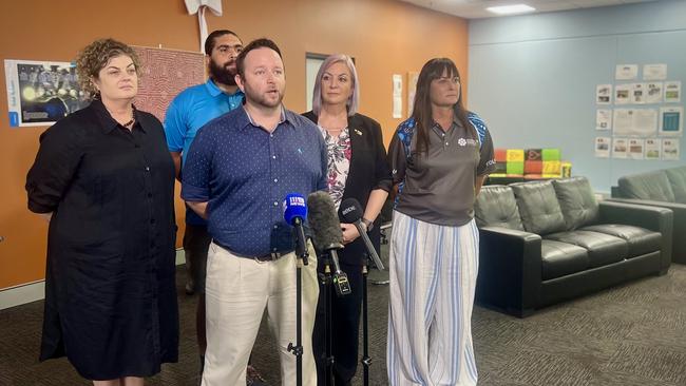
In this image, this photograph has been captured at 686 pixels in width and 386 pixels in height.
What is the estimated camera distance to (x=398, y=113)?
789cm

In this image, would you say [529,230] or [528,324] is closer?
[528,324]

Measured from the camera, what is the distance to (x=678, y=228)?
5258 mm

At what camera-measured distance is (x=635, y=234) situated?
15.6ft

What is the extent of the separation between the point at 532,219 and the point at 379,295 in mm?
1401

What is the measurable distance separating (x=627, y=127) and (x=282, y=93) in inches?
269

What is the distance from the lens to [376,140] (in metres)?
2.52

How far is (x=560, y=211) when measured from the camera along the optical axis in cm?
491

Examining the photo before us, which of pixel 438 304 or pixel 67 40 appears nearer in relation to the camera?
pixel 438 304

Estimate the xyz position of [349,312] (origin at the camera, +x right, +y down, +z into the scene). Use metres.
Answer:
(0.03, 0.52, 2.48)

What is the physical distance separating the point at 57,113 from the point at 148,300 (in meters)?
2.78

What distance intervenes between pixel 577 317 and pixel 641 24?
16.2ft

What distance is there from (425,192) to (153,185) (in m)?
1.13

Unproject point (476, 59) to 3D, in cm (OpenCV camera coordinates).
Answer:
(208, -208, 888)

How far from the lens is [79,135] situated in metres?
1.93

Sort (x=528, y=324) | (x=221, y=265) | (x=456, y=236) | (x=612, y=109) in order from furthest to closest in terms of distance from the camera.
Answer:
(x=612, y=109), (x=528, y=324), (x=456, y=236), (x=221, y=265)

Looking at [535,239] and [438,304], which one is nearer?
[438,304]

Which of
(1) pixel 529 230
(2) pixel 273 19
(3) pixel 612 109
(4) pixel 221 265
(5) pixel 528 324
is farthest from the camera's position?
(3) pixel 612 109

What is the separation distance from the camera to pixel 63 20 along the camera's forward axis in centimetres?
425

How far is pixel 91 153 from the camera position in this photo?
194 centimetres

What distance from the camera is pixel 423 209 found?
8.17 feet

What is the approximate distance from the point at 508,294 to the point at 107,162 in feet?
9.82

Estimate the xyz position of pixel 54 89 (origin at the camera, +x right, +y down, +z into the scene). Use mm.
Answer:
(-2144, -772, 4227)
